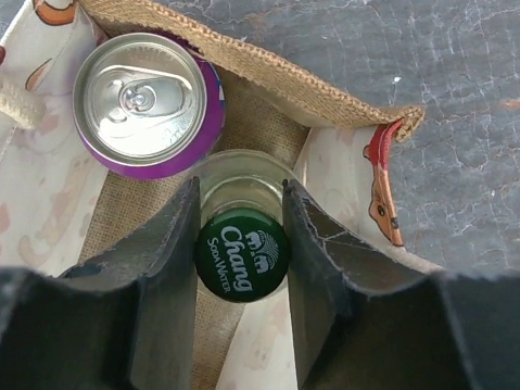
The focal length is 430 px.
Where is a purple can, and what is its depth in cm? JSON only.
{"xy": [148, 101], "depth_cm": 17.0}
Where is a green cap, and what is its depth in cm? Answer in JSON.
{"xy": [242, 247], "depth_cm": 8.9}
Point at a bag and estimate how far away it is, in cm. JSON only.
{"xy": [260, 79], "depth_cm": 16.0}
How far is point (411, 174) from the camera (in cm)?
29.5
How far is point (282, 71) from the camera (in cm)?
14.2
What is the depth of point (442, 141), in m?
0.297
